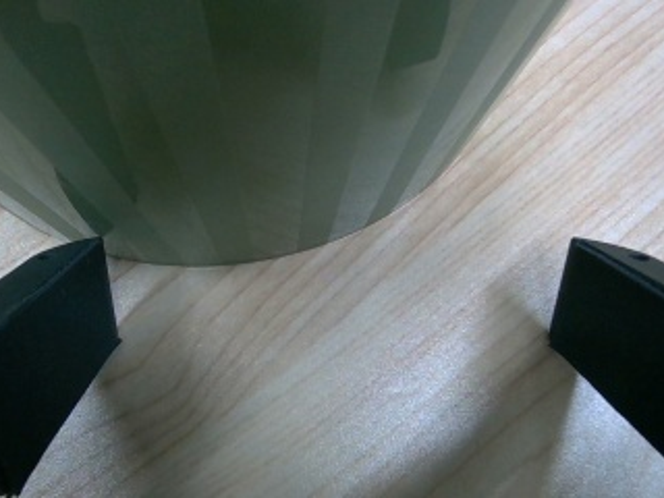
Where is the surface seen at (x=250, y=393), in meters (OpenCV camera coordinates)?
(-0.017, 0.030, 0.091)

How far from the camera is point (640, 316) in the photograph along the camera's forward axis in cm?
7.2

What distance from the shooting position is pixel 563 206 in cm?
11.4

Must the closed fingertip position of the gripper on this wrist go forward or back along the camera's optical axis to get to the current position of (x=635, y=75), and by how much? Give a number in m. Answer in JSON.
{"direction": "forward", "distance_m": 0.020}

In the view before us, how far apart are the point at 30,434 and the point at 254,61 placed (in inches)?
2.29

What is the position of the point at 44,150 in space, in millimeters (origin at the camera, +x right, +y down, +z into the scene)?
(-40, -14, 59)

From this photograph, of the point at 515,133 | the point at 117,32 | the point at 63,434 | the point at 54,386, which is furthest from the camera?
the point at 515,133

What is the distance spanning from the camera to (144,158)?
0.201ft

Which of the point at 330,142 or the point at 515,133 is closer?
the point at 330,142

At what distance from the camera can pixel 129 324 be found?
95 millimetres

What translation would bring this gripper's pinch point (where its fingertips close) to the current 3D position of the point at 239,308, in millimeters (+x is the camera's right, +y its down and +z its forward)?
(-21, 7, -15)

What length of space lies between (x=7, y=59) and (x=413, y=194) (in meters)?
0.08

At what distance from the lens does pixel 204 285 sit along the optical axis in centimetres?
9.9

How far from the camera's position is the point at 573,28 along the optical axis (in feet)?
0.46

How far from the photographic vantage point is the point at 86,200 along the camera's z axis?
73 mm

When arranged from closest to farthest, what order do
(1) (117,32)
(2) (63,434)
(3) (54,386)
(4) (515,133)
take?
(1) (117,32), (3) (54,386), (2) (63,434), (4) (515,133)

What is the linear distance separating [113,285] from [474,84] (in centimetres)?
8.4

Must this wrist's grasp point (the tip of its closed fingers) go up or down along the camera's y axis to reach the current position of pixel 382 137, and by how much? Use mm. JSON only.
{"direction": "up", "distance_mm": 24}

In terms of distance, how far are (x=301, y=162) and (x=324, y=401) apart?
5.0 centimetres

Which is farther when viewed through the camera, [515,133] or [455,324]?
[515,133]

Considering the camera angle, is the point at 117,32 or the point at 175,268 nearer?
the point at 117,32

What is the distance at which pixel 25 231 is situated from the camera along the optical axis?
0.10m

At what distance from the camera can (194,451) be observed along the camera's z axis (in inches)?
3.39

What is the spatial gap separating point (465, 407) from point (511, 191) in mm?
53

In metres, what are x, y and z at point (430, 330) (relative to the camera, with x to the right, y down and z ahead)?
(0.021, 0.018, 0.099)

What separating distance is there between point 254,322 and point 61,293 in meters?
0.04

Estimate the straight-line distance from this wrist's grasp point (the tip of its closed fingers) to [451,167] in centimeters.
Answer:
4.0
